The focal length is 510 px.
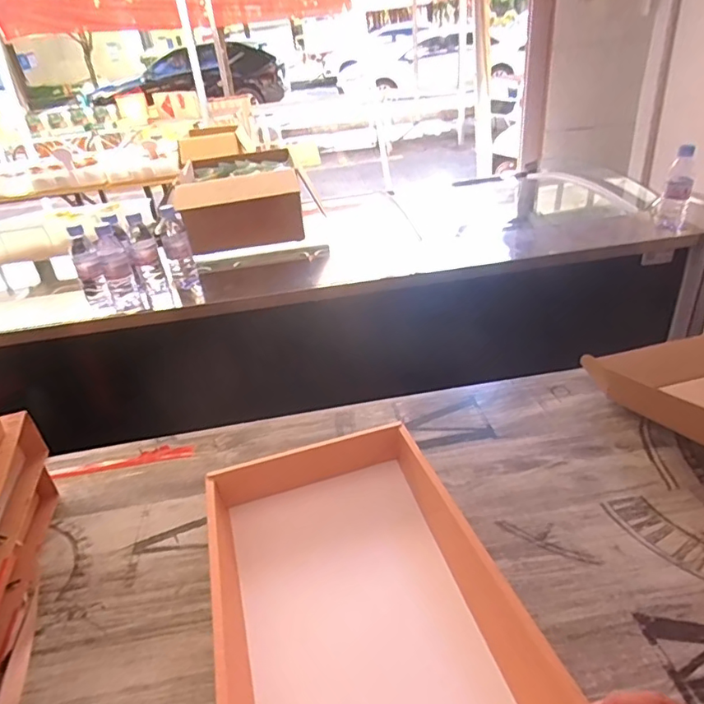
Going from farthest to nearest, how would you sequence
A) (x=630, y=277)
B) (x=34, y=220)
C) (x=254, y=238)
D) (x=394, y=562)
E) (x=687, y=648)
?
(x=34, y=220), (x=254, y=238), (x=630, y=277), (x=394, y=562), (x=687, y=648)

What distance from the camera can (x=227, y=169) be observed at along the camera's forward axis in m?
1.590

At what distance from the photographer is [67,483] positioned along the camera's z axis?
79.8 cm

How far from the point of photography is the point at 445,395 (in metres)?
0.888

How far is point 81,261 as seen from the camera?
1099 millimetres

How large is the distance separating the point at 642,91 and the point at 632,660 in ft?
7.191

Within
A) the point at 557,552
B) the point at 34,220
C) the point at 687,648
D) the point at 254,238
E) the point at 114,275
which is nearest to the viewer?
the point at 687,648

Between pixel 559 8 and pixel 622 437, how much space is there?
1.910 metres

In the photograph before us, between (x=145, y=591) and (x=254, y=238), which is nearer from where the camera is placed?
(x=145, y=591)

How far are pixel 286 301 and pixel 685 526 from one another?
867 millimetres

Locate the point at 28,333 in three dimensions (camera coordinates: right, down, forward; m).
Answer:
(-0.720, -0.041, 1.144)

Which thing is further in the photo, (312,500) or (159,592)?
(312,500)

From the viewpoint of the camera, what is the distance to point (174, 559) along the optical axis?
651 mm

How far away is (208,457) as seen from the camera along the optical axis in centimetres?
81.1

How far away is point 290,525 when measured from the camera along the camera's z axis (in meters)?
0.719

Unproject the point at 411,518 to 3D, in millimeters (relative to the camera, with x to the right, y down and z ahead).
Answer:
(84, 234, 723)

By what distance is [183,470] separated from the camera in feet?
2.608

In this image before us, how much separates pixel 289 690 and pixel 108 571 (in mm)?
269

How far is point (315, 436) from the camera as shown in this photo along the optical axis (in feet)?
2.704

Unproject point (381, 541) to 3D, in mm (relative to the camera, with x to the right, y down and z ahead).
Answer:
(41, 265, 718)

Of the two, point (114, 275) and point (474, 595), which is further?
point (114, 275)

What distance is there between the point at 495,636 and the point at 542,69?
2.245 meters

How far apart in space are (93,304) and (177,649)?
2.844ft
